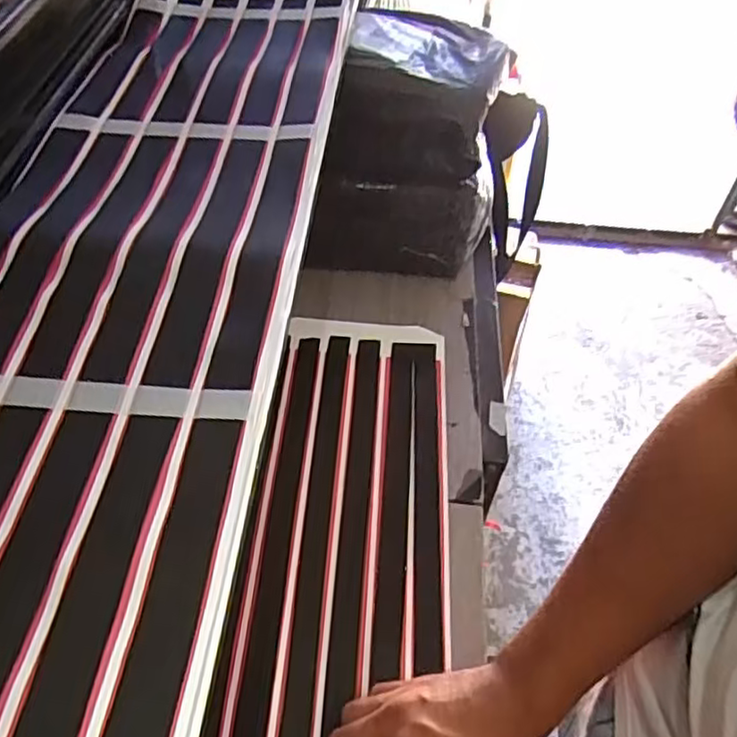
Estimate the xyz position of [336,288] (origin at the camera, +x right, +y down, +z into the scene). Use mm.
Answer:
(-41, -102, 850)

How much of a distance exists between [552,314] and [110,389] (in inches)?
65.56

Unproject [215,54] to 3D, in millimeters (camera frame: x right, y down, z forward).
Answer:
(-142, -292, 622)

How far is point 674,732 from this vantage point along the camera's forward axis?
0.43 m

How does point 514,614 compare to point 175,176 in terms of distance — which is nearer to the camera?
point 175,176

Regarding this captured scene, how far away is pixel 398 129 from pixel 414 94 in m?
0.04

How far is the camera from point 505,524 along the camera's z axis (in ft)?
5.04

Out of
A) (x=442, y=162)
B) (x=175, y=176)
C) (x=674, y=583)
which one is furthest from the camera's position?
(x=442, y=162)

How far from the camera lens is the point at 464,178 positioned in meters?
0.75

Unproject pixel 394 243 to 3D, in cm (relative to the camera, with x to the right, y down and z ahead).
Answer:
(3.2, -15.4, 82.5)

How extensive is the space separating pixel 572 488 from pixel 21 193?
4.575 ft

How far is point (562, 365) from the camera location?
5.983 feet

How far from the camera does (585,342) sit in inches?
73.70

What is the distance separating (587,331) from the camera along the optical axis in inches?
74.36

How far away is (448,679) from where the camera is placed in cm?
49.5

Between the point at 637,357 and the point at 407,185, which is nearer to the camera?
the point at 407,185

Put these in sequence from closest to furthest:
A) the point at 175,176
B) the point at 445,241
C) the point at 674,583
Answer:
the point at 674,583 < the point at 175,176 < the point at 445,241

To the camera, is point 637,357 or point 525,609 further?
point 637,357

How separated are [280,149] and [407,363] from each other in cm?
32.9

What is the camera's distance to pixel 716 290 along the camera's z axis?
1.98 m

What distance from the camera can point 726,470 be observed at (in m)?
0.38

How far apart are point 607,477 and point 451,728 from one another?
4.129 feet

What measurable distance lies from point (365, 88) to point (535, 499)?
114.0 cm
